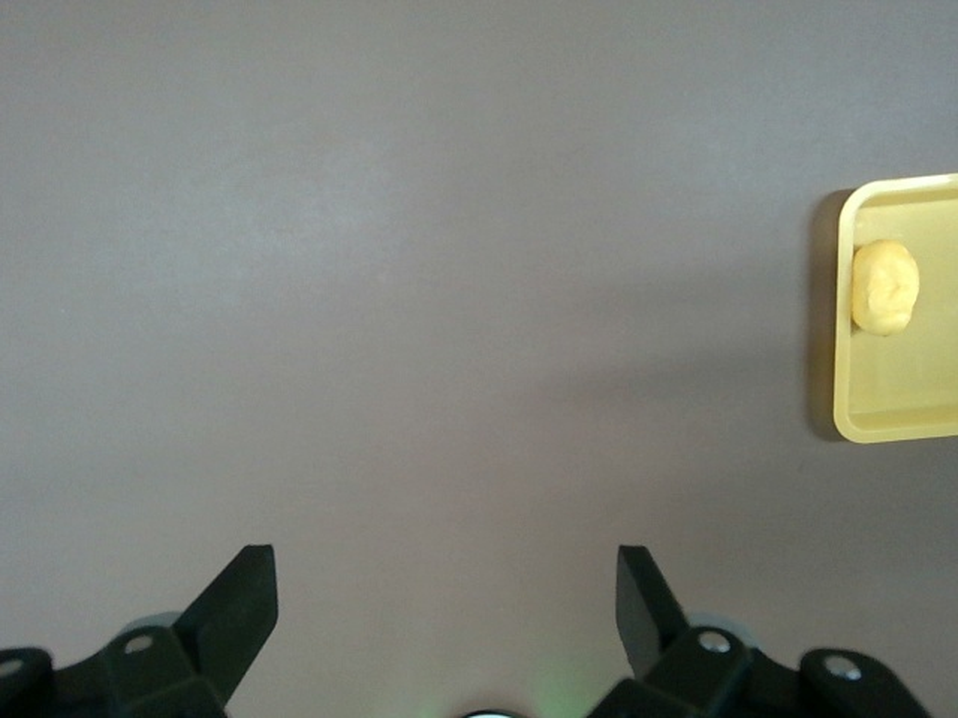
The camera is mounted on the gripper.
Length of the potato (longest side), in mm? 91 millimeters
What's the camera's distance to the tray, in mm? 609 millimeters
